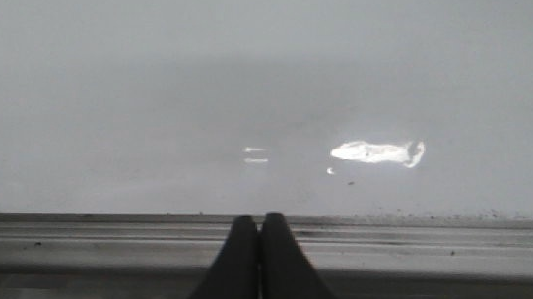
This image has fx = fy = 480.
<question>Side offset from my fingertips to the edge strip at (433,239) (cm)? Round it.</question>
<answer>right: 6</answer>
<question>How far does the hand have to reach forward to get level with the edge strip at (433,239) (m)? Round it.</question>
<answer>0.04</answer>
